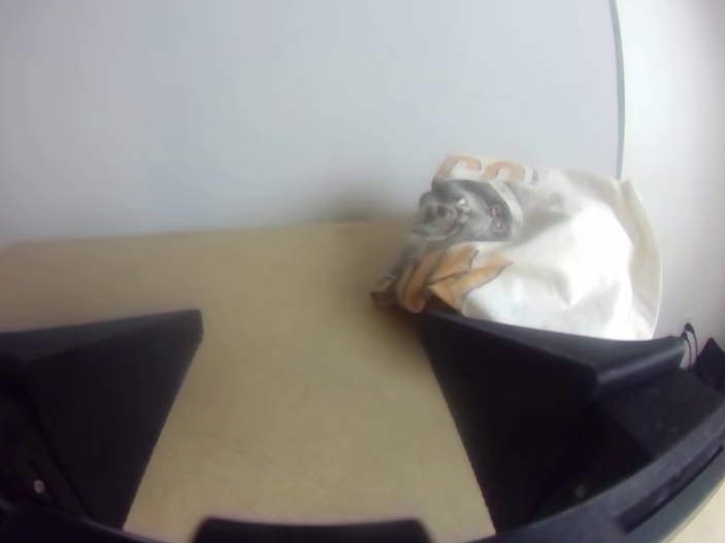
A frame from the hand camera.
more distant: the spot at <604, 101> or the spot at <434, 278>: the spot at <604, 101>
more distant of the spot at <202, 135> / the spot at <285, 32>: the spot at <202, 135>
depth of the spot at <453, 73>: 55.9cm
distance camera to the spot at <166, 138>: 61.7cm
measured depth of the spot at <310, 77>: 56.8cm
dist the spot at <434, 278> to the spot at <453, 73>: 47.8cm
